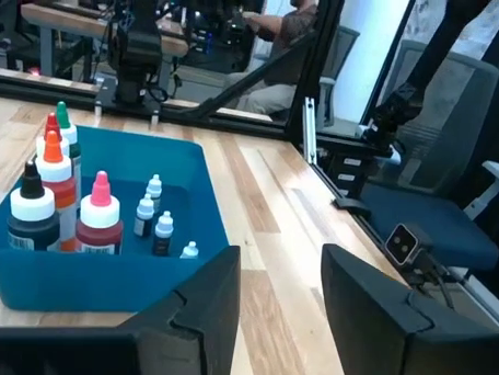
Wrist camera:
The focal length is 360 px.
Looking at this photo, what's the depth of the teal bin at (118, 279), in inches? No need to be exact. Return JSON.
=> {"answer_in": 11}
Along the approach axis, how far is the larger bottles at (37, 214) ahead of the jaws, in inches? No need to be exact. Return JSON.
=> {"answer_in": 5}
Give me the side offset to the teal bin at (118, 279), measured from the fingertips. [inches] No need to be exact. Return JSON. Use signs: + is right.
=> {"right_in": -5}
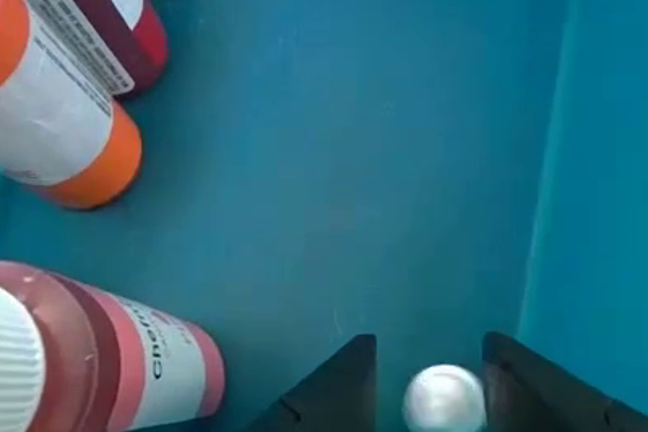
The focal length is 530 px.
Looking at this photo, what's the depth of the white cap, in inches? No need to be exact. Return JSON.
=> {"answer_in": 4}
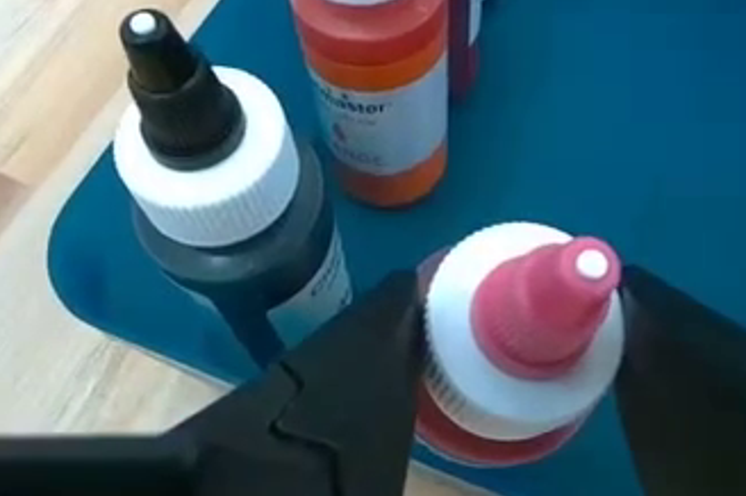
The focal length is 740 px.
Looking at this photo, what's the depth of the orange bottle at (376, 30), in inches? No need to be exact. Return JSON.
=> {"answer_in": 6}
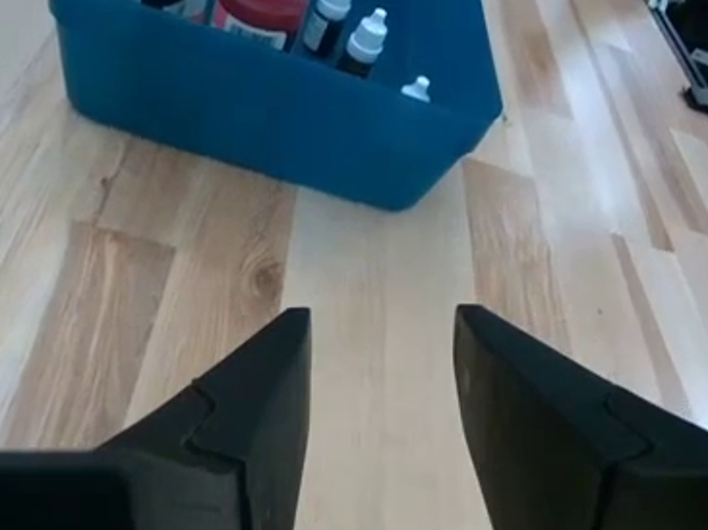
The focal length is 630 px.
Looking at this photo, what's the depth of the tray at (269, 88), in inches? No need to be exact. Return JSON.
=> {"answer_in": 10}
